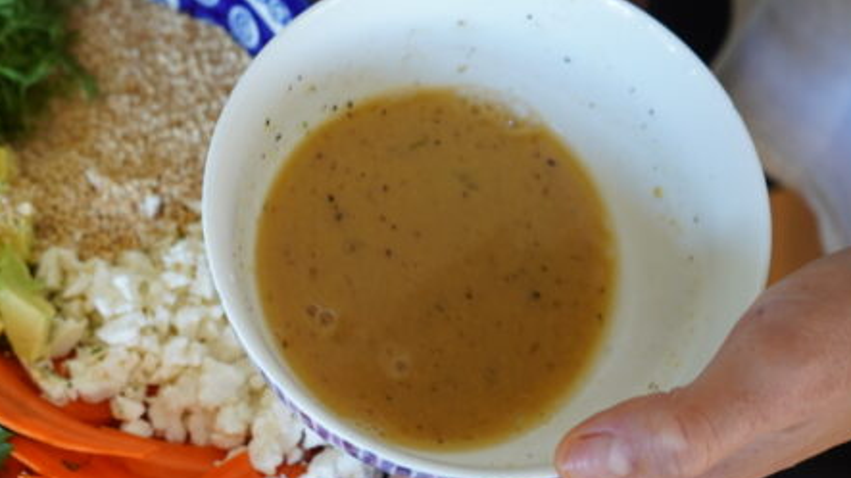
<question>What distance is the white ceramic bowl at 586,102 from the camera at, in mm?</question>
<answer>about 488 mm</answer>
